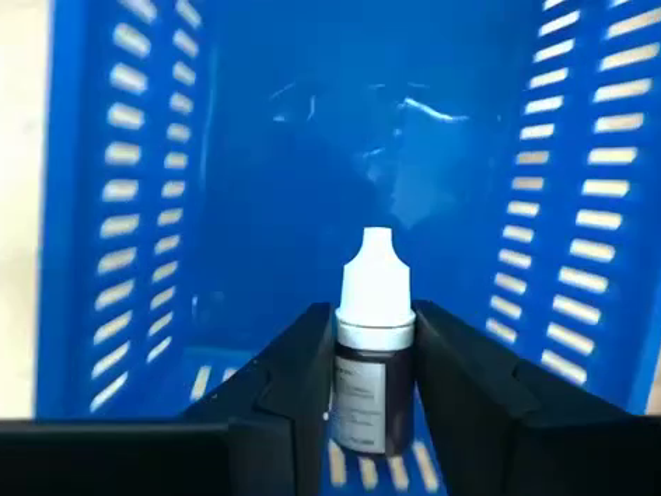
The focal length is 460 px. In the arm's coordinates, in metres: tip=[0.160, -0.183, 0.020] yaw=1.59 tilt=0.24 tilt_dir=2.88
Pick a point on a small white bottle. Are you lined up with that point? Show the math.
Small white bottle: pixel (376, 315)
Spot straight below the gripper: (380, 330)
Gap right in the image ≈ -0.004 m
Gap up in the image ≈ 0.007 m
Image right, in the arm's axes = (cos(yaw), sin(yaw)) = (cos(1.59), sin(1.59)) = (-0.019, 1.000)
Image up, in the arm's axes = (-sin(yaw), cos(yaw)) = (-1.000, -0.019)
Move = gap right · image right + gap up · image up = -0.004 · (-0.019, 1.000) + 0.007 · (-1.000, -0.019) = (-0.007, -0.004) m
Goal = tip + move = (0.160, -0.183) + (-0.007, -0.004) = (0.153, -0.187) m
Distance to move = √((-0.007)² + (-0.004)²) = 0.008 m
Lined up (within 0.02 m)? 0.008 < 0.02, so yes
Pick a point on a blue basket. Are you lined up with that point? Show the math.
Blue basket: pixel (230, 102)
Spot straight below the gripper: (380, 330)
Gap right in the image ≈ -0.039 m
Gap up in the image ≈ 0.058 m
Image right, in the arm's axes = (cos(yaw), sin(yaw)) = (cos(1.59), sin(1.59)) = (-0.019, 1.000)
Image up, in the arm's axes = (-sin(yaw), cos(yaw)) = (-1.000, -0.019)
Move = gap right · image right + gap up · image up = -0.039 · (-0.019, 1.000) + 0.058 · (-1.000, -0.019) = (-0.057, -0.040) m
Goal = tip + move = (0.160, -0.183) + (-0.057, -0.040) = (0.103, -0.223) m
Distance to move = √((-0.057)² + (-0.040)²) = 0.070 m
Lined up (within 0.02 m)? 0.070 ≥ 0.02, so no
